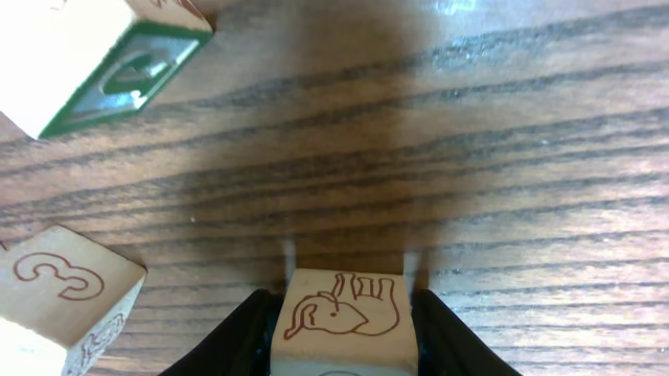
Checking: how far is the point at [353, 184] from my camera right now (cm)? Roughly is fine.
It's roughly 9 centimetres from the lens.
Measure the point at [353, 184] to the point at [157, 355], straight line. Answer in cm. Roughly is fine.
Looks like 9 centimetres.
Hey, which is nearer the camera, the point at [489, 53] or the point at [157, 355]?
The point at [489, 53], I think.
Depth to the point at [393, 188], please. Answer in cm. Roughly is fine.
Approximately 9 centimetres.
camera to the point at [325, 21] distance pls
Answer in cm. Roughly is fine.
I'd say 7 centimetres.
